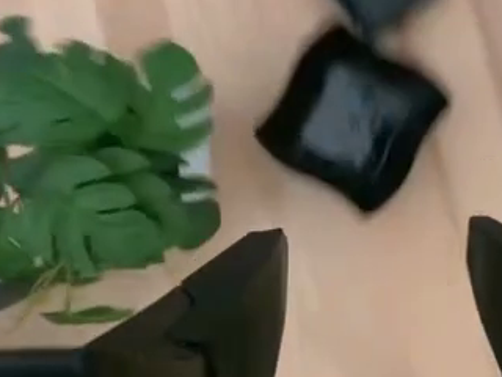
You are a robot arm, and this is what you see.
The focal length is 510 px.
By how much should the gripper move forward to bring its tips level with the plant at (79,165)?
9.1 centimetres
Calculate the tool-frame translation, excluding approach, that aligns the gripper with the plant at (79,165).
10.9 centimetres left and 2.1 centimetres down
